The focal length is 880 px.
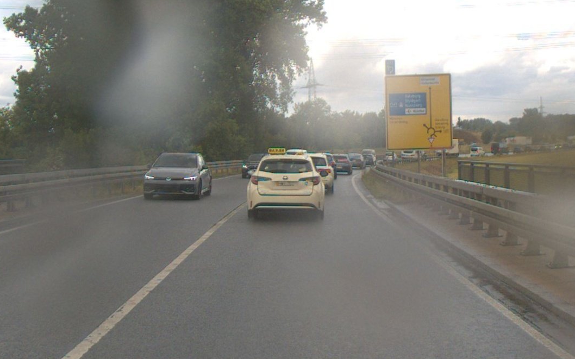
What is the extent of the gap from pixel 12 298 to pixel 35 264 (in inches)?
115

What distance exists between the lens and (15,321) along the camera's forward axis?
26.5 ft

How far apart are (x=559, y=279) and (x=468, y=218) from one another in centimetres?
764

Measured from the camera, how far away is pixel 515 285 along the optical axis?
10.4 m

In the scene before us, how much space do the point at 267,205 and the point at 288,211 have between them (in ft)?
3.52

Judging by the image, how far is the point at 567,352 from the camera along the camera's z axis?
699cm

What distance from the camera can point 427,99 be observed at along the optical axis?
5413 centimetres

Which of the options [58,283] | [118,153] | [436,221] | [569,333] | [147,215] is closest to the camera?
[569,333]

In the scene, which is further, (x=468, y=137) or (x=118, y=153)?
(x=468, y=137)

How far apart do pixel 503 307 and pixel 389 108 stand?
4598 centimetres

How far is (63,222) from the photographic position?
18.8 meters

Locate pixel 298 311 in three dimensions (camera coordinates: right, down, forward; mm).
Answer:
(109, 1230, 8638)

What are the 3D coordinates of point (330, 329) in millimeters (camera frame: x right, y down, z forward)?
(374, 1255, 7762)

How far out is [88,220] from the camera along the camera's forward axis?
1969 centimetres

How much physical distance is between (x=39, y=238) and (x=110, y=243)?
138cm

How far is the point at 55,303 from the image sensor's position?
9.08 meters

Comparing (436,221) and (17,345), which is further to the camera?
(436,221)

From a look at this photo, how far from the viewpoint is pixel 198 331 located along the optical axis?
7.58 metres

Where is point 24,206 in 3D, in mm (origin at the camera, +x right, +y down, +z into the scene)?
(-6858, 662, 22975)

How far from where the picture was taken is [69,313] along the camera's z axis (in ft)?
27.8

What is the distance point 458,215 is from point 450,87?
118ft

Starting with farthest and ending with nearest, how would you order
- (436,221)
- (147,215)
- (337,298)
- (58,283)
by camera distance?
(147,215), (436,221), (58,283), (337,298)
